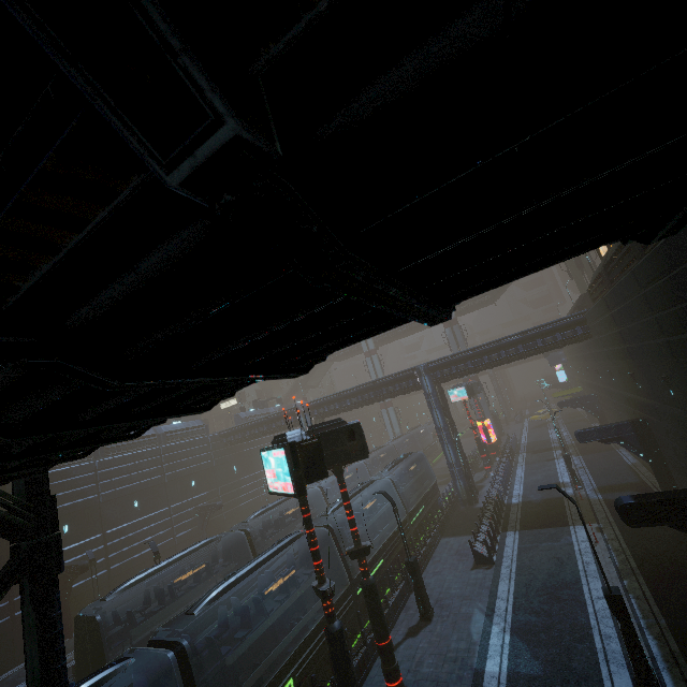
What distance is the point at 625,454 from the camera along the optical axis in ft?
97.1

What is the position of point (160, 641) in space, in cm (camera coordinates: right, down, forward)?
(-560, 911, 1051)

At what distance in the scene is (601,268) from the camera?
18.7 meters

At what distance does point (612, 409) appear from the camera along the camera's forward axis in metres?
29.5

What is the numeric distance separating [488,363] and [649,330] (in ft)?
47.4

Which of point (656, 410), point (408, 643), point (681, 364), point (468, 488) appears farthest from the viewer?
point (468, 488)

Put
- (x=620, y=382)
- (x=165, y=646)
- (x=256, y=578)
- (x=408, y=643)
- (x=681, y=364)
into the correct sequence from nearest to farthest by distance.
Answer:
(x=165, y=646) < (x=681, y=364) < (x=408, y=643) < (x=256, y=578) < (x=620, y=382)

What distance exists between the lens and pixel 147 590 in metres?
16.7

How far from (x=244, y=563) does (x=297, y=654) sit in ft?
29.4

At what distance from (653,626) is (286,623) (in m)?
14.1

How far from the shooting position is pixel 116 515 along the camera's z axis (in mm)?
30312

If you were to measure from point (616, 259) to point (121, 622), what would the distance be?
2762 cm

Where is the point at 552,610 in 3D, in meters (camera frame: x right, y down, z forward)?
(8.42, 10.76, 13.85)

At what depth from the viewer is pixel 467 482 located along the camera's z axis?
93.6 ft

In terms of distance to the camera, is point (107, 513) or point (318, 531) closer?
point (318, 531)

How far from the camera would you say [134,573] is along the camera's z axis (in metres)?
30.0

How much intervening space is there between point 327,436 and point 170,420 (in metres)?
44.3

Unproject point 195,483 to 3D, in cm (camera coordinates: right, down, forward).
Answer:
(-1614, 1532, 3756)

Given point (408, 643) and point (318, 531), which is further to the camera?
point (318, 531)

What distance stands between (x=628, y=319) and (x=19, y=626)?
1624 inches

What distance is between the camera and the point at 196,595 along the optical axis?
19125 mm

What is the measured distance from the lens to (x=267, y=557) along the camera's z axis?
14.2 metres
